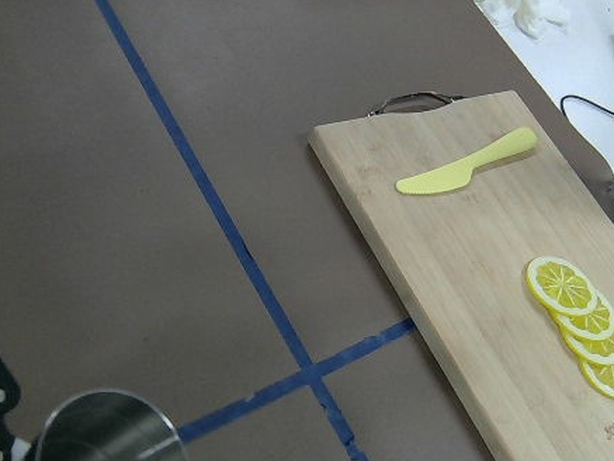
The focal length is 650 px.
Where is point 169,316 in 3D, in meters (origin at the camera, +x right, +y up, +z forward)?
(-0.085, -0.054, 0.404)

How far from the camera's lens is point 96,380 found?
369mm

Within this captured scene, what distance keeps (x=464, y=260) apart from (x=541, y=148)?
17.3 cm

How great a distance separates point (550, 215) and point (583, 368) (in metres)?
0.142

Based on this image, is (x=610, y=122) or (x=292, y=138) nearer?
(x=292, y=138)

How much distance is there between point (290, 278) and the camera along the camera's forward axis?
17.65 inches

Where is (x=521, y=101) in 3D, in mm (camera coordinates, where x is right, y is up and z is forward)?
(207, 124, 624)

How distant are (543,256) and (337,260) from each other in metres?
0.173

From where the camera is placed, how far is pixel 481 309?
467 mm

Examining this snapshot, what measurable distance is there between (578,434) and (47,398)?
34.2 cm

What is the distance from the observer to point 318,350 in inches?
16.72

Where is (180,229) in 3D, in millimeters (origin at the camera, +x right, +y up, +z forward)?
(-84, 0, 441)

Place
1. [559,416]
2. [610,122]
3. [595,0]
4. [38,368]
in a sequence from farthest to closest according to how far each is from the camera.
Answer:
[595,0] > [610,122] > [559,416] > [38,368]

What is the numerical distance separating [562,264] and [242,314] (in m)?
0.266

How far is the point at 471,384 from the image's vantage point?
16.90 inches

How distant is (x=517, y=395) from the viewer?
0.436 metres

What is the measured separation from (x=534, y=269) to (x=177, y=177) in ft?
0.918

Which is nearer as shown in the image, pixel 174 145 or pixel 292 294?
pixel 292 294

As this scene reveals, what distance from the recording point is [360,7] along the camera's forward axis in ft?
2.123

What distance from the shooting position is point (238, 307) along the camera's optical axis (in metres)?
0.423

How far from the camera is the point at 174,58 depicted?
52.6 centimetres

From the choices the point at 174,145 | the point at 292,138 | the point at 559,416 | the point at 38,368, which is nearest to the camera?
the point at 38,368
